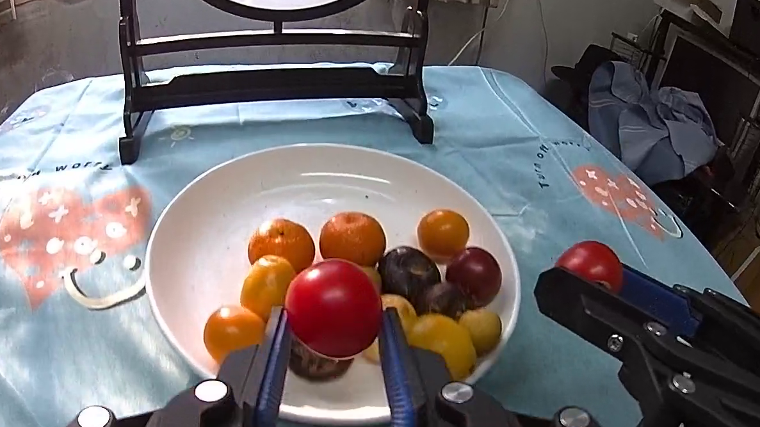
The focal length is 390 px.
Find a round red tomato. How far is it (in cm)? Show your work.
Position in the image: (333, 308)
Edges: (308, 267), (360, 352)
Apparent size = sqrt((360 - 308)^2 + (352 - 267)^2) = 100 px
Physical size: about 2.9 cm
Depth = focal length * physical size / apparent size = 390 * 2.9 / 100 = 11.3 cm
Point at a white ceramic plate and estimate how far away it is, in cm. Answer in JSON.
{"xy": [205, 221], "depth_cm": 29.4}
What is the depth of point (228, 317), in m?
0.198
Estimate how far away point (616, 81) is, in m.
0.898
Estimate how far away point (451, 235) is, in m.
0.273
